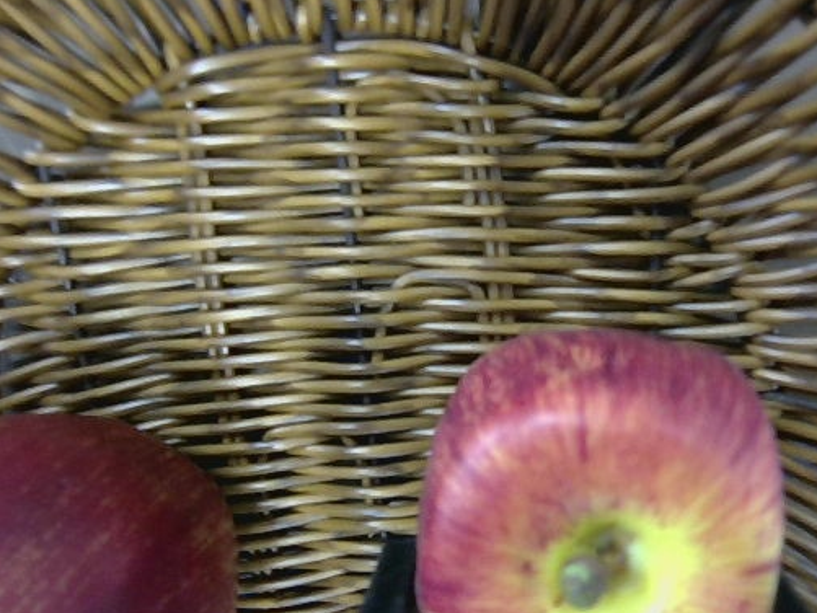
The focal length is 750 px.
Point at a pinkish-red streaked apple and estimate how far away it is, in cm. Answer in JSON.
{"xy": [600, 524], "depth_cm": 11.8}
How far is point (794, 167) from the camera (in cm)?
16.3
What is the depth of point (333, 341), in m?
0.18
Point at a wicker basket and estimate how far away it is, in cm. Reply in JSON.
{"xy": [282, 180], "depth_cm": 18.0}
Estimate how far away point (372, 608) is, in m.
0.13
